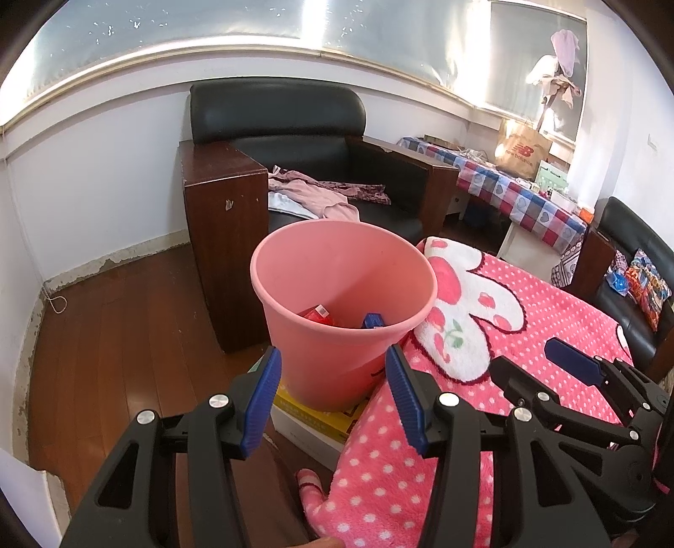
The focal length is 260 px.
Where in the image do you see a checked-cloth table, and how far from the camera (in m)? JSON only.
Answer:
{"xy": [506, 190], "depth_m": 1.110}

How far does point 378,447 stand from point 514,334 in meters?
0.248

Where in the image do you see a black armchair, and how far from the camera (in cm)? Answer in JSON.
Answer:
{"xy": [298, 165], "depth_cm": 95.9}

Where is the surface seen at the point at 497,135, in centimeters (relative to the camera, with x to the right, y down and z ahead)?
(136.4, -127.6, 160.3)

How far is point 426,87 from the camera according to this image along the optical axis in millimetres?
1301

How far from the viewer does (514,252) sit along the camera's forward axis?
48.72 inches

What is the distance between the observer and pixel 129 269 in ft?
3.281

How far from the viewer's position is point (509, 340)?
282 millimetres

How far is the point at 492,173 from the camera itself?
3.762ft

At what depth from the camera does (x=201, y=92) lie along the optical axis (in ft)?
2.250

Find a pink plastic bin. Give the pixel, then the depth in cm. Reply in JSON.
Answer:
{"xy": [341, 295], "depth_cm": 46.4}

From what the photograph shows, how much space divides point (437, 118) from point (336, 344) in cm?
206.5

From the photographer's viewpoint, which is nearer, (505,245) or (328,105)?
(328,105)

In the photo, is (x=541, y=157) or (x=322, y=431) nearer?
(x=322, y=431)

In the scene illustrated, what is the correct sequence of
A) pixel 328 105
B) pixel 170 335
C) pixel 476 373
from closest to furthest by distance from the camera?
pixel 476 373
pixel 170 335
pixel 328 105

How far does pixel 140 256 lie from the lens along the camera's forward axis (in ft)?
3.537

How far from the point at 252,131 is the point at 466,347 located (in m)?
0.995

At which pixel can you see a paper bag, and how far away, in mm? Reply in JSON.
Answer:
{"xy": [522, 148], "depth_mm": 1177}

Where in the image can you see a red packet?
(316, 314)

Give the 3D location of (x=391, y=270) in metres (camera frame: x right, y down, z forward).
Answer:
(0.086, -0.024, 0.390)

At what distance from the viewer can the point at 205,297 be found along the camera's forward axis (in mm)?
604

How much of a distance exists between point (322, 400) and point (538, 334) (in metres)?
0.340
